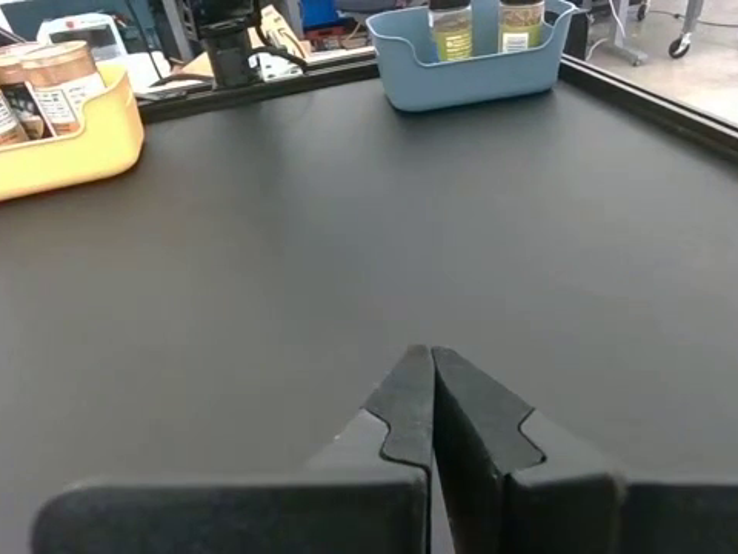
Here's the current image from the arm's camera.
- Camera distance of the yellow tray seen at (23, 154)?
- 45.2 cm
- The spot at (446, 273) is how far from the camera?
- 30.3 cm
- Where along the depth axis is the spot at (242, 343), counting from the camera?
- 27.9 cm
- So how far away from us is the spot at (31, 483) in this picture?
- 22.4 cm
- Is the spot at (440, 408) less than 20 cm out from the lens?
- yep
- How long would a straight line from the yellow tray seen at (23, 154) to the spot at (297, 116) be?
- 26.4 cm
